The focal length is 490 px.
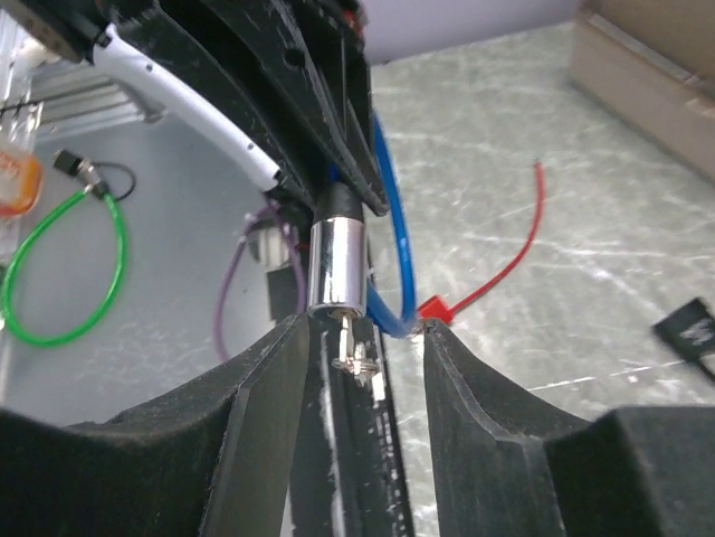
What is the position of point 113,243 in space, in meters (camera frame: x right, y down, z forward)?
(-0.338, -0.035, 0.688)

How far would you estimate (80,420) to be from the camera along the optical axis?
0.60 meters

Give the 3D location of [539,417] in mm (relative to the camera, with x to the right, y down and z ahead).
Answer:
(28, 23, 73)

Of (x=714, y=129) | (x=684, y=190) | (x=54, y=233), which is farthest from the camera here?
(x=54, y=233)

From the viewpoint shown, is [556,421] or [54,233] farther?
[54,233]

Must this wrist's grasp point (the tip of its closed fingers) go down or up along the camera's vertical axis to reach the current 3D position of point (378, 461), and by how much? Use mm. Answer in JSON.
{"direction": "down", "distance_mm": 187}

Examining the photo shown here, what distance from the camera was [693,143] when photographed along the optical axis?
539 millimetres

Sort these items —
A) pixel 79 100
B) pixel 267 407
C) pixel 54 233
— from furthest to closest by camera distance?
pixel 79 100 → pixel 54 233 → pixel 267 407

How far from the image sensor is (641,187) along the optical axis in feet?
1.89

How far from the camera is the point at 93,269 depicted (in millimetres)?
679

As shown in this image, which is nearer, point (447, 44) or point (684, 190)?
point (684, 190)

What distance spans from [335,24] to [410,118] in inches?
19.60

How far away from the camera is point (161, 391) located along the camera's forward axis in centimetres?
59.1

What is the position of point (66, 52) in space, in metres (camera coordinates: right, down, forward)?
(-0.250, -0.186, 0.425)

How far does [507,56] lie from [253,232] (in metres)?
0.44

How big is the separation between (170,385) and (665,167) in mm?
664

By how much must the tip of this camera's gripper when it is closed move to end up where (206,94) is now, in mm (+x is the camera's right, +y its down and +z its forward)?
(-63, -88, 49)

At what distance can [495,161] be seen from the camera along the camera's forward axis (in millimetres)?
630

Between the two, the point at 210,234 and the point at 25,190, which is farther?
the point at 25,190

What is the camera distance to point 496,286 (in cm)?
56.5

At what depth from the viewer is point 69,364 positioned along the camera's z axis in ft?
2.08

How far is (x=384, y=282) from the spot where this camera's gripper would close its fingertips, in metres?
0.45

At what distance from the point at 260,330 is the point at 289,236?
12.6cm

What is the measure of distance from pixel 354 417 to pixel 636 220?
1.326 feet

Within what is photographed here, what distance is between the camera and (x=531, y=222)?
0.59 m

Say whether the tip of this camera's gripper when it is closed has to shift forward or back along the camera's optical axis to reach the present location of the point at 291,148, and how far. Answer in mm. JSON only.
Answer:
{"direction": "forward", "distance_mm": 68}

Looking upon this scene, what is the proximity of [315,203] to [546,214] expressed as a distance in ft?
1.45
